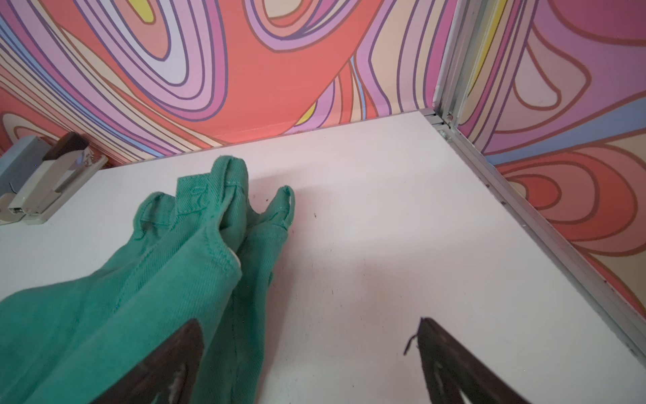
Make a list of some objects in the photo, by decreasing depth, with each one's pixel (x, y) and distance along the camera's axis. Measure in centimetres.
gray stapler: [68, 165], 37.9 cm
green cloth: [202, 253], 13.7 cm

